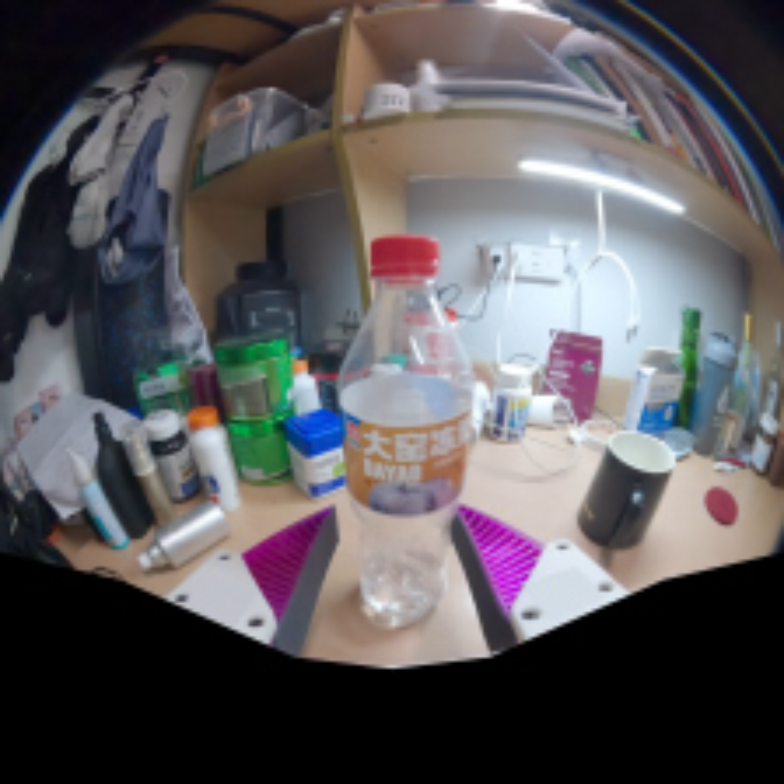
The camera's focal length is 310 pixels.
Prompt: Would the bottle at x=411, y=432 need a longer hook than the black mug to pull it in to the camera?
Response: No.

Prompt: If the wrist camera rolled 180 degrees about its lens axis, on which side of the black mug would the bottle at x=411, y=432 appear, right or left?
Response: Right.

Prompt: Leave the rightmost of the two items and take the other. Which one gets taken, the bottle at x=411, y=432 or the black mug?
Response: The bottle.

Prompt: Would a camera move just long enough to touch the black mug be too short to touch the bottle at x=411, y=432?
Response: No.

